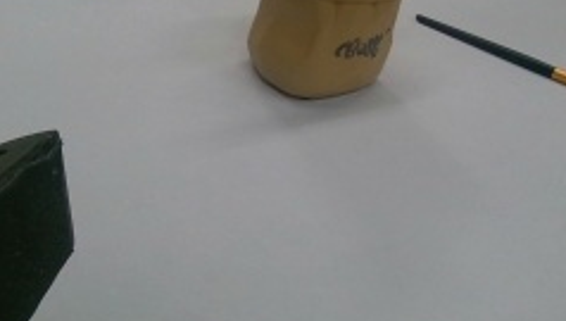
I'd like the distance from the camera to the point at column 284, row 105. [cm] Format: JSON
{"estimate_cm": 28.5}

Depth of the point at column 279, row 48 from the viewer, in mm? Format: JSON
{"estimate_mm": 279}

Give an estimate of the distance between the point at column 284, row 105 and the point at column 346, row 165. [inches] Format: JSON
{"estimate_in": 2.2}

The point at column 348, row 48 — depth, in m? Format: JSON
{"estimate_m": 0.275}

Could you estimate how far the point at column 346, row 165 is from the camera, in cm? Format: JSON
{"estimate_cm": 25.1}

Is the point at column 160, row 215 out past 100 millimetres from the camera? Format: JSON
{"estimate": true}

